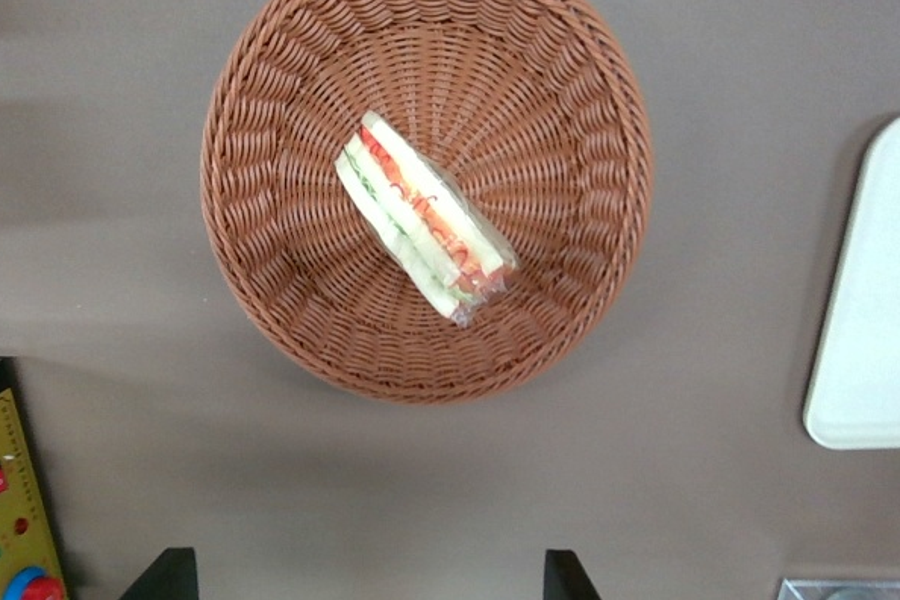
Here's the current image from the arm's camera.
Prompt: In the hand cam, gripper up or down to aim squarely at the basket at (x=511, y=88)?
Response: up

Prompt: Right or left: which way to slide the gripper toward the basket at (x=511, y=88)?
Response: right

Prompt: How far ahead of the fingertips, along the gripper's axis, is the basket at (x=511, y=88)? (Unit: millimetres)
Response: 263

